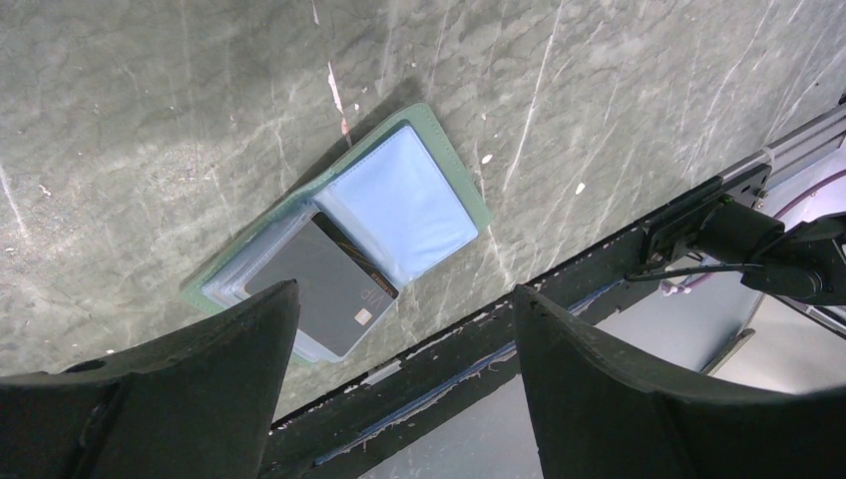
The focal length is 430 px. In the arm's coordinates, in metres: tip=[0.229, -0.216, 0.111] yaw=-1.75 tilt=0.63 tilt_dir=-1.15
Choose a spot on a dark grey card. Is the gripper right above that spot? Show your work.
Dark grey card: at (344, 299)
Where the gripper would land: (315, 193)
Error right in the picture ≈ 0.007 m
Error up in the picture ≈ -0.065 m
Picture right, in the arm's axes = (cos(yaw), sin(yaw)) = (cos(-1.75), sin(-1.75)) = (-0.178, -0.984)
Picture up, in the arm's axes = (-sin(yaw), cos(yaw)) = (0.984, -0.178)
Move = error right × picture right + error up × picture up = 0.007 × (-0.178, -0.984) + (-0.065) × (0.984, -0.178) = (-0.065, 0.005) m
New position = tip + move = (0.229, -0.216) + (-0.065, 0.005) = (0.164, -0.211) m
Distance to move = √((-0.065)² + 0.005²) = 0.065 m
Lined up (within 0.02 m)? 0.065 ≥ 0.02, so no
